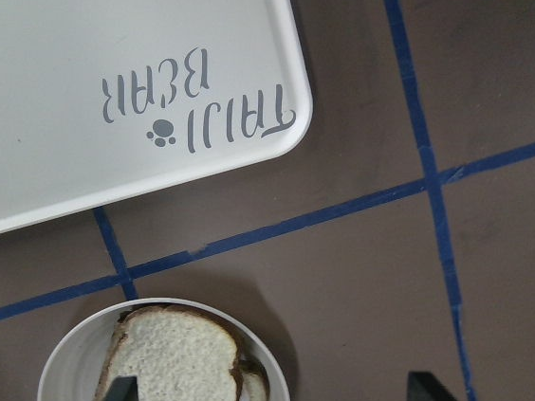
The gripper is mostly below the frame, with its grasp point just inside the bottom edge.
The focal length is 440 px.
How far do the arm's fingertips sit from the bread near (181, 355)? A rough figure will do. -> approx. 18 centimeters
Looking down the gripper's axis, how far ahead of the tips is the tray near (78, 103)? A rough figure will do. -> approx. 17 centimeters
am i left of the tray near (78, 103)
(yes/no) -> no
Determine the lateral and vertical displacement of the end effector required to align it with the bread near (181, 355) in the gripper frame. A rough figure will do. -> left by 5 centimeters and down by 6 centimeters
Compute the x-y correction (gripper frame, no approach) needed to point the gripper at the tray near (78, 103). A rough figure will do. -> left by 13 centimeters and up by 13 centimeters
